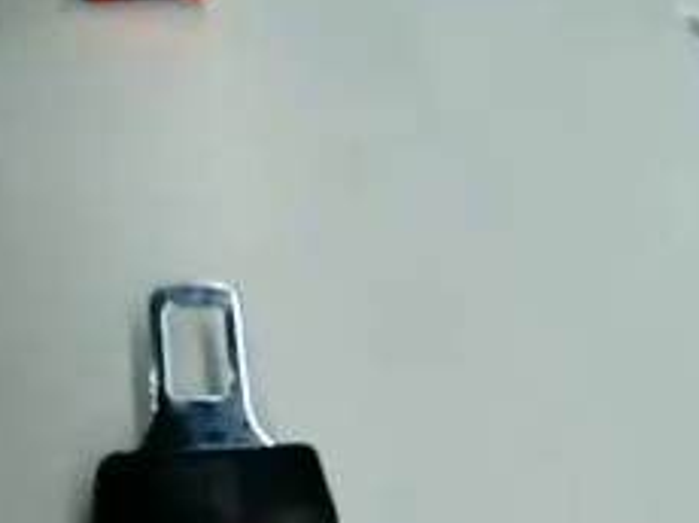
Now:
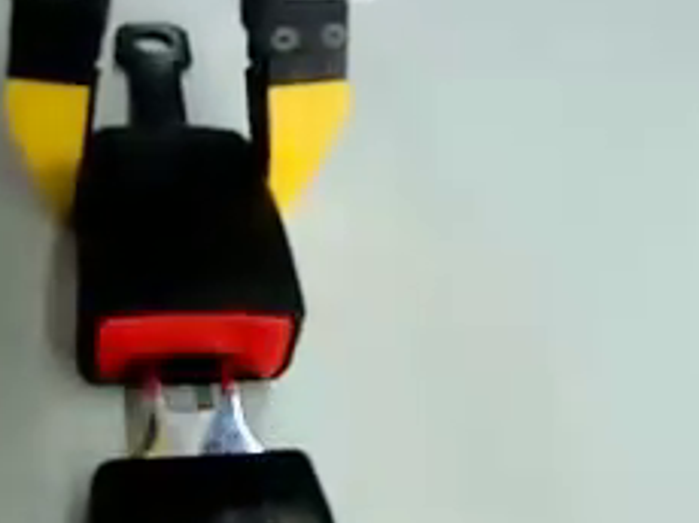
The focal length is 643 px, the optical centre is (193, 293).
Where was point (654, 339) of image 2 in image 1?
[511, 22]
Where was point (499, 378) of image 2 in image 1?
[368, 16]
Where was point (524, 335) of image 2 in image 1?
[389, 0]
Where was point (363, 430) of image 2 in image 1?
[263, 27]
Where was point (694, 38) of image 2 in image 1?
out of view
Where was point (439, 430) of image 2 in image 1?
[320, 33]
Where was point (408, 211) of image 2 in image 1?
out of view
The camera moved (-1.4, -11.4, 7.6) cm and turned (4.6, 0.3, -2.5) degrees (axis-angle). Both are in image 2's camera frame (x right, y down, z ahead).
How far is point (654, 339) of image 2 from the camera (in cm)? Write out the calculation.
Match in image 1: (511, 22)
Lens distortion: too large to triangulate
Depth by eye ≈ 18.6 cm
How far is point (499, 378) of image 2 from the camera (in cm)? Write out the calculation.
Match in image 1: (368, 16)
Lens distortion: too large to triangulate
Depth by eye ≈ 17.0 cm
